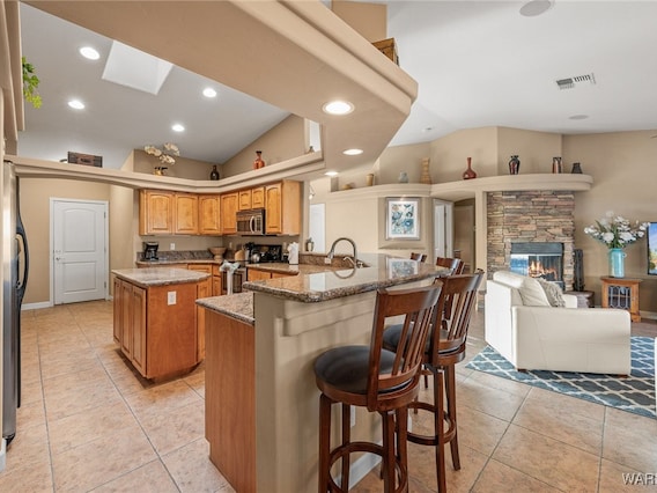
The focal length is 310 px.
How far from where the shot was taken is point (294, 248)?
459 centimetres

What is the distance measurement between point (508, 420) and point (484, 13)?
134 inches

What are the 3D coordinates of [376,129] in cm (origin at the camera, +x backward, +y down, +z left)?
(-247, -93, -37)

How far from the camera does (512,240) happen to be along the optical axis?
5.86 metres

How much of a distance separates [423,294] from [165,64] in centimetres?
466

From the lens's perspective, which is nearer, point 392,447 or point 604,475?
point 392,447

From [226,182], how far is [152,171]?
1.41 meters

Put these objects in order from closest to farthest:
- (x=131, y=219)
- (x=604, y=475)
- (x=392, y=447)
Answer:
(x=392, y=447) < (x=604, y=475) < (x=131, y=219)

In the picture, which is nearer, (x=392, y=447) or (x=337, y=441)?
(x=392, y=447)

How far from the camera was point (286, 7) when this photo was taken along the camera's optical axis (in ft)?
4.21

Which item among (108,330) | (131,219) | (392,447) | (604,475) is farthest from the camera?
(131,219)

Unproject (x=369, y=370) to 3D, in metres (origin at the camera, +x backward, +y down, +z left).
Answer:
(-1.16, 0.46, -0.15)

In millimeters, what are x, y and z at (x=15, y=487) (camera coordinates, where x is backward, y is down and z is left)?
(-1621, 1306, 1696)

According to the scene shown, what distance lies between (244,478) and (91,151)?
6385 millimetres

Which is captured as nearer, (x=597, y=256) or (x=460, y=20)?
(x=460, y=20)

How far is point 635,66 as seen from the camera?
3661 millimetres

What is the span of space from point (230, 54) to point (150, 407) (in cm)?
257

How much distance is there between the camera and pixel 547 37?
3.21 meters

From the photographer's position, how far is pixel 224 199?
235 inches

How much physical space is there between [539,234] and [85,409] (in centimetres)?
684

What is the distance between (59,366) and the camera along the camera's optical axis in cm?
313

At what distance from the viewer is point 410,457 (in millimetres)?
1951

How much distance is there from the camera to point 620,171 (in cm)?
568
